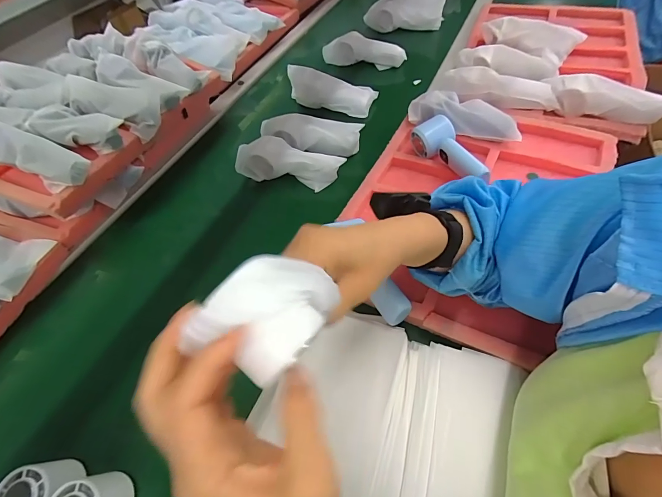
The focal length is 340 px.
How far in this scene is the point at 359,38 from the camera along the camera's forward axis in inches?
31.15

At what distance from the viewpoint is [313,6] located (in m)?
1.038

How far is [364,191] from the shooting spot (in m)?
0.526

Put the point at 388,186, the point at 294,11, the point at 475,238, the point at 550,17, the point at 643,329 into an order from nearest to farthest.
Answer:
the point at 643,329 → the point at 475,238 → the point at 388,186 → the point at 550,17 → the point at 294,11

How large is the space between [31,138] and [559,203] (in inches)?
26.41

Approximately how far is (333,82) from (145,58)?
370 millimetres

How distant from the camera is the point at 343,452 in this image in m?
0.340

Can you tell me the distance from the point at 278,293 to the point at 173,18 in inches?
40.58

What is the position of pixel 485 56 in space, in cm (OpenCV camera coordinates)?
(30.4, -37.8, 67.0)

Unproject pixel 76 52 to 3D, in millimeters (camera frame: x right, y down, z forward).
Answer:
(-529, -408, 709)

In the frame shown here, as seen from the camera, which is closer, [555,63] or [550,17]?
[555,63]

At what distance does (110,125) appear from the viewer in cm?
53.3

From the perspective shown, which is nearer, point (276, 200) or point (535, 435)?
point (535, 435)

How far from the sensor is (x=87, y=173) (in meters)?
0.516

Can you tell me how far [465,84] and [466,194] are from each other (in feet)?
1.227

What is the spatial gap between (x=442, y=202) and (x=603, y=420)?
232 millimetres

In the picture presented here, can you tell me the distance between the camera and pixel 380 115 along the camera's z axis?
0.910 metres

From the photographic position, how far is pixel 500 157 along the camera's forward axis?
1.830 feet

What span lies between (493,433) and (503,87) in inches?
22.32

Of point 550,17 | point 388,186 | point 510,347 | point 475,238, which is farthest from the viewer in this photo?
point 550,17

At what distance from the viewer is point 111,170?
560 mm

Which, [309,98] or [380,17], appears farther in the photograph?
[380,17]

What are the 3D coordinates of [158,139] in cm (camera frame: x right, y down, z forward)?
(-35.8, -22.5, 70.7)
